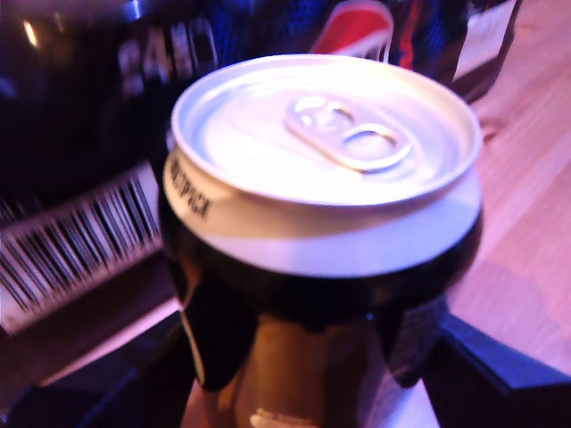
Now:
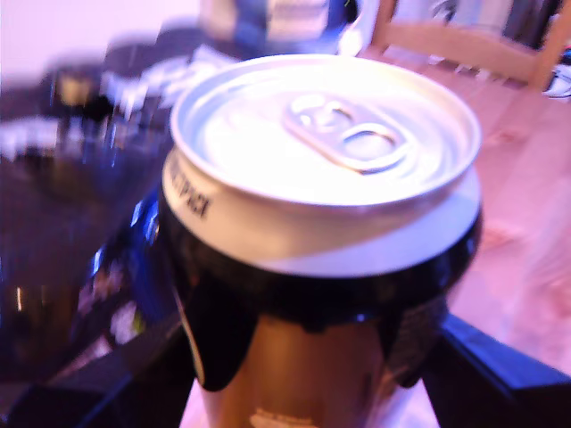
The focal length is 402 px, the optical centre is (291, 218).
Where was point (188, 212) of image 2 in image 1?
moved
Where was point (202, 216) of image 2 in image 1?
moved
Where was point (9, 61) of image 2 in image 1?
out of view
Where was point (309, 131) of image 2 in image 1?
moved
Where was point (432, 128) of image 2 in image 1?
moved
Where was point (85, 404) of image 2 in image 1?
on the gripper
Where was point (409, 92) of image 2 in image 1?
moved
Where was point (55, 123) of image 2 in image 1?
out of view
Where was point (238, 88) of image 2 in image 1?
moved
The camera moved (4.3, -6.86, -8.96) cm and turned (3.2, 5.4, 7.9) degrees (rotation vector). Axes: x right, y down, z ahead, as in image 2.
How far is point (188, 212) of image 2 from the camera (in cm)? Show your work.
Match in image 1: it moved, so can't triangulate
Depth by eye ≈ 6.2 cm
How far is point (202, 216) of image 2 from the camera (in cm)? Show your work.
Match in image 1: it moved, so can't triangulate
Depth by eye ≈ 6.1 cm
